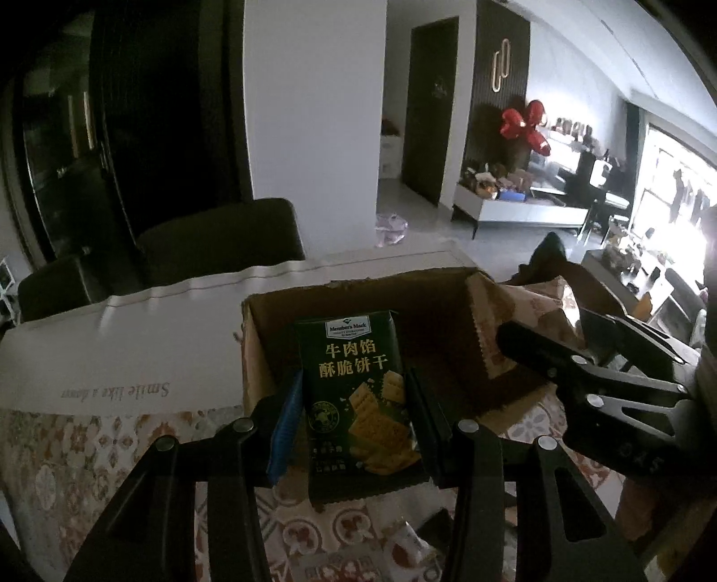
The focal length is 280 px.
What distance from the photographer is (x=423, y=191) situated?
9.201ft

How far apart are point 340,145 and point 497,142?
5.855ft

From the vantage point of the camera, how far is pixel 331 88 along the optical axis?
876 millimetres

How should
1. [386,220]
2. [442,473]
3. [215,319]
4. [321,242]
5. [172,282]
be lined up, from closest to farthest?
1. [442,473]
2. [215,319]
3. [172,282]
4. [321,242]
5. [386,220]

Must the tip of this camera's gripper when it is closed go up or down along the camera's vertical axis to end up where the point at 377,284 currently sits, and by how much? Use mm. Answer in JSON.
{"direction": "up", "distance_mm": 52}

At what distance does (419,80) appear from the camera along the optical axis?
223.0cm

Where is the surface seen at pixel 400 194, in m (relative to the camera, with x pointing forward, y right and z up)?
(2.886, 0.502, 1.230)

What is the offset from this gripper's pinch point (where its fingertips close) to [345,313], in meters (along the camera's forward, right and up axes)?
(0.121, -0.009, 0.027)

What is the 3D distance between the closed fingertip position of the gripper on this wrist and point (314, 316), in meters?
0.121

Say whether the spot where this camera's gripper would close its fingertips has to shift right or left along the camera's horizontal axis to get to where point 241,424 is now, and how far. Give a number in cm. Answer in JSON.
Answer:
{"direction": "left", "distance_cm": 3.4}

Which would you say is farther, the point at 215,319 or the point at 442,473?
the point at 215,319

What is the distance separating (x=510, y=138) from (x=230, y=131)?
2.242 metres

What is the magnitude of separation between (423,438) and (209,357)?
0.354 meters

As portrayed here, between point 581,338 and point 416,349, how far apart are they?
21.2 centimetres

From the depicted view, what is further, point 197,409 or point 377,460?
point 197,409

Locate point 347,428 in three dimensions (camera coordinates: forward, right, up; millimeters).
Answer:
(101, -3, -49)

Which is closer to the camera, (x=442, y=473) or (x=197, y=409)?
(x=442, y=473)

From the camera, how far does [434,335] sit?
1.041ft

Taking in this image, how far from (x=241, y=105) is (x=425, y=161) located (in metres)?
2.273

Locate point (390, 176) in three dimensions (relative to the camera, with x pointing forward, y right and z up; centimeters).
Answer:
(321.1, 43.8, 162.0)

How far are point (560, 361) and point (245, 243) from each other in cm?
54.5

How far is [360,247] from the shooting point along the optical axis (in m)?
1.477

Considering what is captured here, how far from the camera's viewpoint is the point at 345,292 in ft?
0.780

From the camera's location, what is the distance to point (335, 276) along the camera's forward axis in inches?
19.54

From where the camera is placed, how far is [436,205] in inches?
104.25

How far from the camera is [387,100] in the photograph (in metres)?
2.910

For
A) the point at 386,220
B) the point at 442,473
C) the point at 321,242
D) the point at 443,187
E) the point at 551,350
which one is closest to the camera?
the point at 442,473
